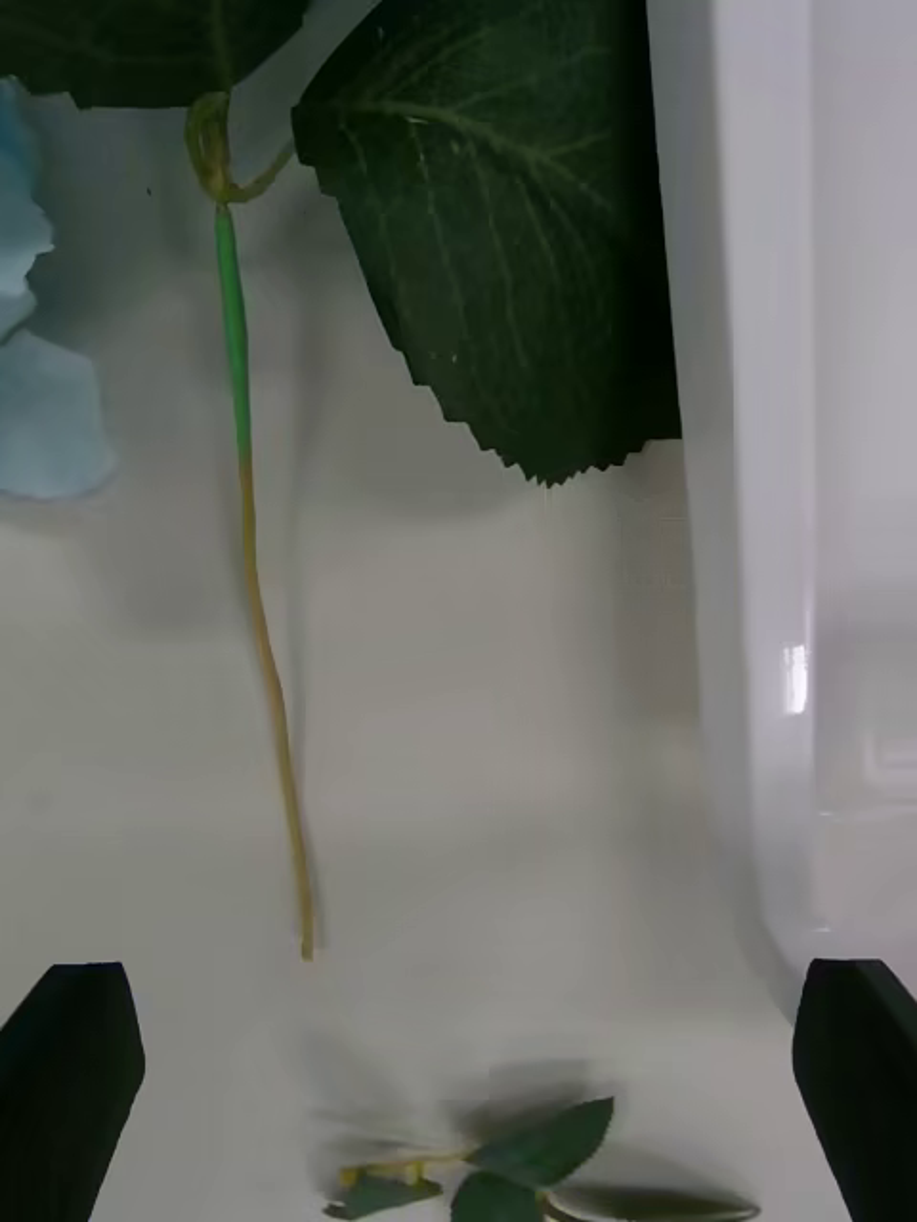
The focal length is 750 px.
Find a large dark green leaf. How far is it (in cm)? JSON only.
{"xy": [507, 231], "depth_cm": 11.1}
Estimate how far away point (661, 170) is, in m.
0.109
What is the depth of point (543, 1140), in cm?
23.9
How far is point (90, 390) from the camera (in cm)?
16.2
